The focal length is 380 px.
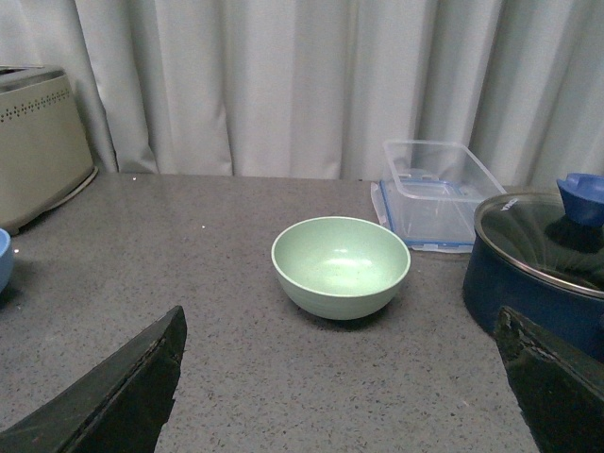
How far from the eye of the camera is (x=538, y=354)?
8.3 centimetres

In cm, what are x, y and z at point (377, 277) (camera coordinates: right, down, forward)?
(8.0, 5.0, 40.5)

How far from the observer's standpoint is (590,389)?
0.070m

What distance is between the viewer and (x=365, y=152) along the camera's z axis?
654 millimetres

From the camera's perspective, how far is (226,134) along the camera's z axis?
25.54 inches

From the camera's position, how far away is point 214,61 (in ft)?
1.900

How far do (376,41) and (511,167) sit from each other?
322 millimetres

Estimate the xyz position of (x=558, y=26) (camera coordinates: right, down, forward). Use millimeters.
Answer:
(366, -293, 534)

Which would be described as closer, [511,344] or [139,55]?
[511,344]

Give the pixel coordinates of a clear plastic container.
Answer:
[434,189]

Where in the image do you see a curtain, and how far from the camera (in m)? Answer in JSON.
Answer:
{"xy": [284, 85], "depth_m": 0.591}

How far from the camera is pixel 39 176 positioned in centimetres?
53.2

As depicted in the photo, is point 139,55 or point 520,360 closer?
point 520,360

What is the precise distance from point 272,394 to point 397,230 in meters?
0.275

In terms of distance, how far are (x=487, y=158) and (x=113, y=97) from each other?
63.9 cm

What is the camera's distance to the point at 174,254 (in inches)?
18.48

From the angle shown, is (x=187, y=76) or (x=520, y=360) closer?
(x=520, y=360)

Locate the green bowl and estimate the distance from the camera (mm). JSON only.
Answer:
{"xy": [340, 267], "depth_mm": 425}

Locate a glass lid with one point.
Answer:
(538,256)

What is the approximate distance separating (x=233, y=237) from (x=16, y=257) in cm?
27.1

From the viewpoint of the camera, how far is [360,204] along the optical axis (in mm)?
587
